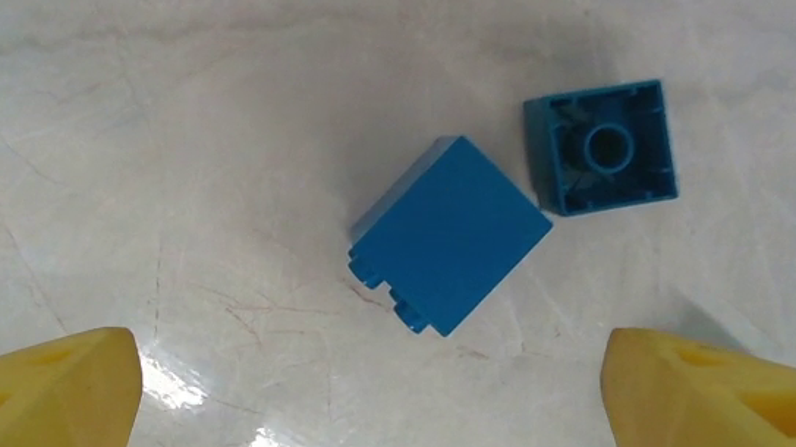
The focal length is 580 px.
Is the blue brick at (452,227) less than 13 centimetres from where the fingers end? Yes or no?
Yes
